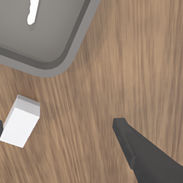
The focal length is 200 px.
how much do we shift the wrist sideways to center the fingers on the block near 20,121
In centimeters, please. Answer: 3.5 cm to the left to line up with the block near 20,121.
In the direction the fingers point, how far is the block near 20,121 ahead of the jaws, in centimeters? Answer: Looks like 4.9 cm.
